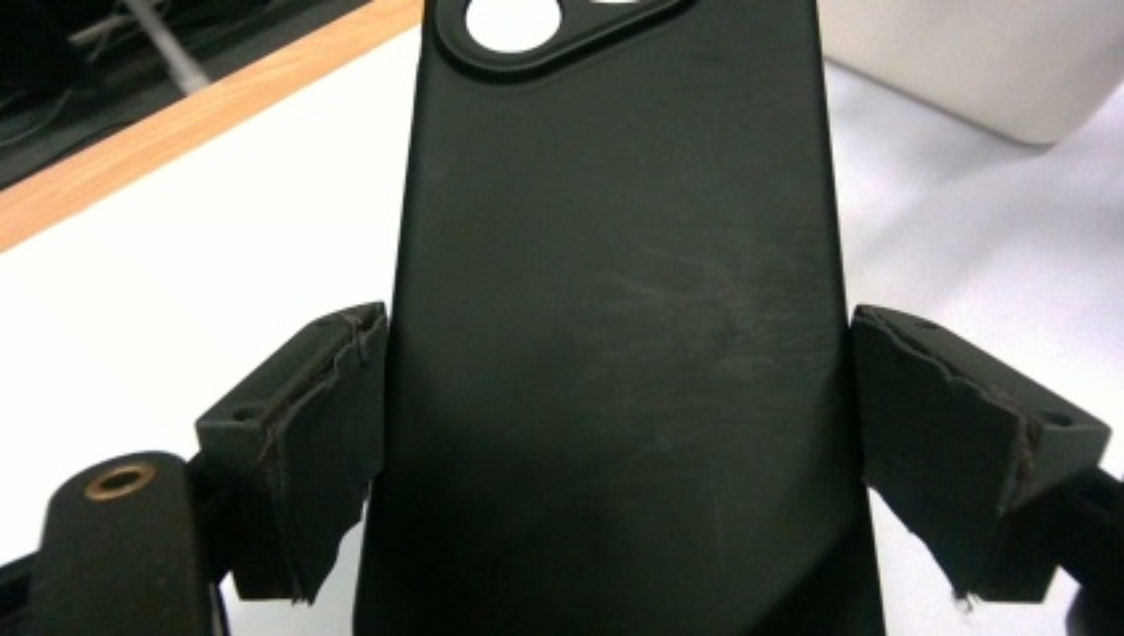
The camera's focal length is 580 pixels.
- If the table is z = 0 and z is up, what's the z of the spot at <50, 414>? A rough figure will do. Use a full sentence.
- Relative to the table, the height of the spot at <50, 414> is 0 inches.
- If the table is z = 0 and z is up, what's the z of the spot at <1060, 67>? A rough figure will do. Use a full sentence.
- The spot at <1060, 67> is 2 inches above the table.
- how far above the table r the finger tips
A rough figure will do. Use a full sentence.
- To bring its tips level with the table, the hand must descend 5 inches.
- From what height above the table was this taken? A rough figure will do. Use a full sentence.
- The camera is 9 inches above the table.
